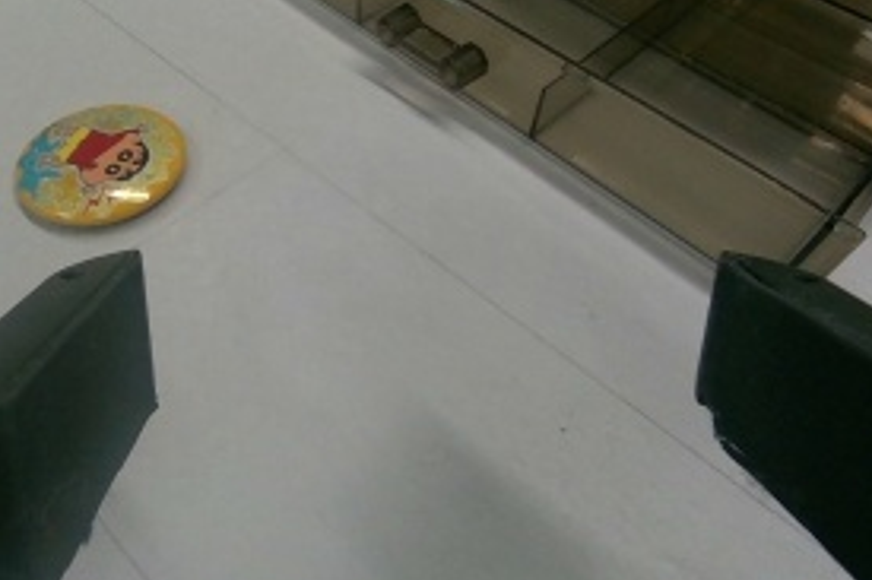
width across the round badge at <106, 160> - 4.1 cm
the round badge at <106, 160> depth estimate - 17.8 cm
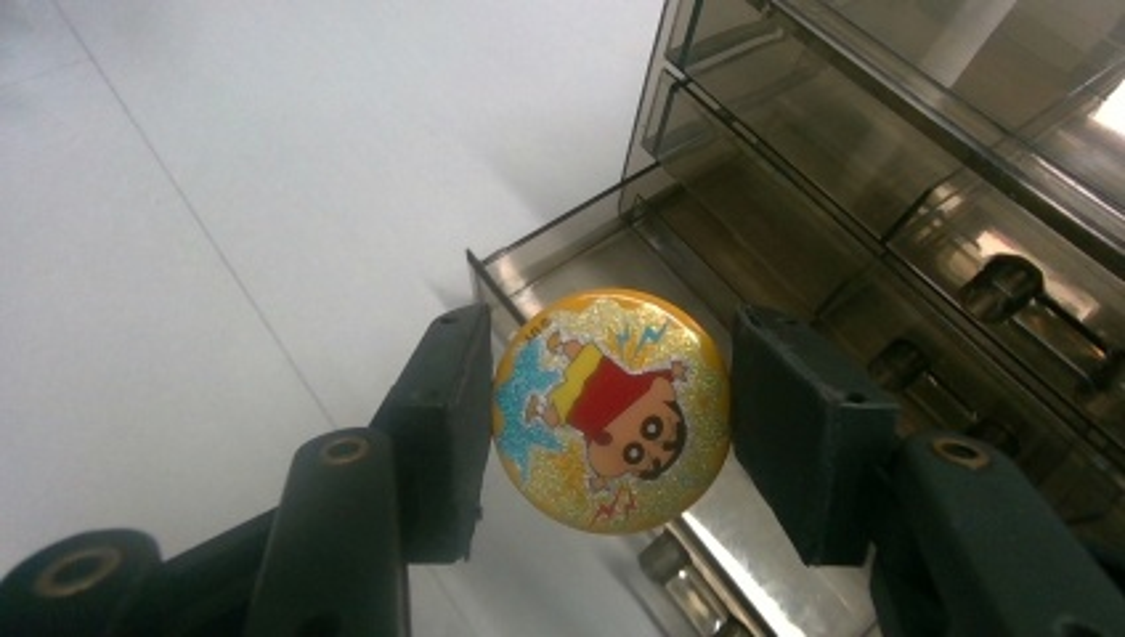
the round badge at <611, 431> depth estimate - 8.5 cm
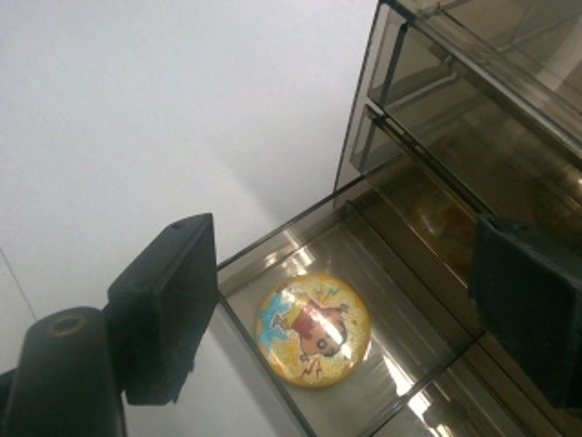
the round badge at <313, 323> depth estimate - 15.0 cm
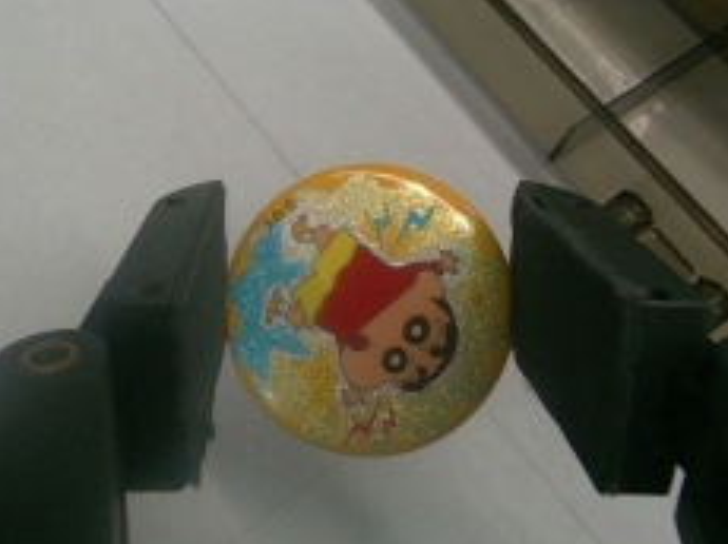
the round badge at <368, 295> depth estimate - 8.5 cm
